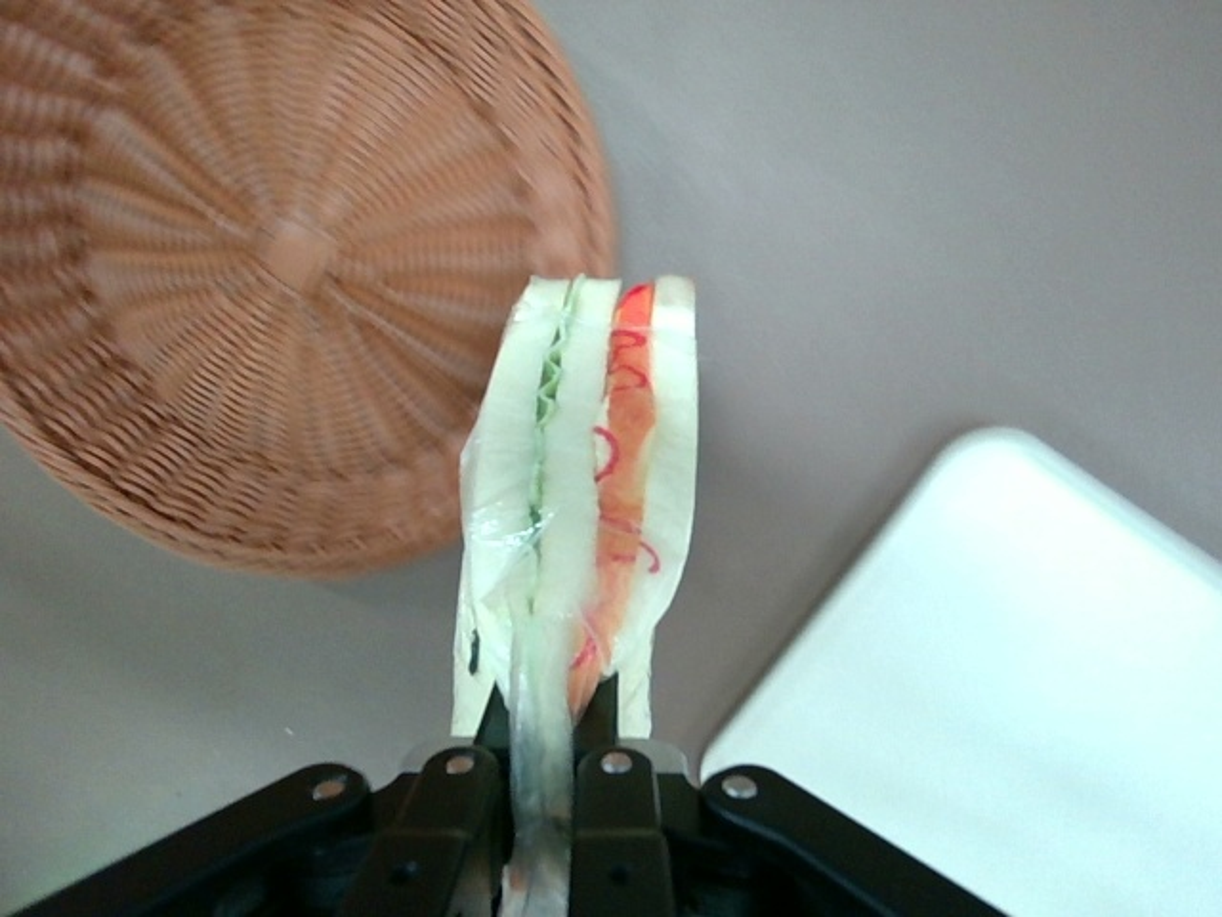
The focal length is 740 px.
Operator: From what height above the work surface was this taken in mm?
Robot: It's 372 millimeters up.
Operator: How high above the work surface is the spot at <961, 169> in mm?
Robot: Its height is 0 millimeters.
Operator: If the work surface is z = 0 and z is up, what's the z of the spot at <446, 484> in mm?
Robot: It's 38 millimeters up.
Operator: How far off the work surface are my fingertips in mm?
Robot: The drop is 229 millimeters.
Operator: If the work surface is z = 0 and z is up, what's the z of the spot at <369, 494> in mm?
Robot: It's 29 millimeters up.
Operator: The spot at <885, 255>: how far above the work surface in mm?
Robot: Its height is 0 millimeters.
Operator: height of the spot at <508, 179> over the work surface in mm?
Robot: It's 17 millimeters up.
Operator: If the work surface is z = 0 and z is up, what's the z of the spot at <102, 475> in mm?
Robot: It's 55 millimeters up.
